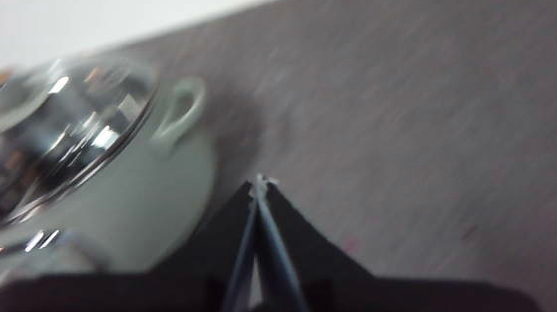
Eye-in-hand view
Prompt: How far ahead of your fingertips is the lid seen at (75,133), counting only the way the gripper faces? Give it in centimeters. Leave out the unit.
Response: 32.1

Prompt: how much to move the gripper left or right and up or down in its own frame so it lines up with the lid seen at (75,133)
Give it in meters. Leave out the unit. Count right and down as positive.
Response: -0.200, 0.130

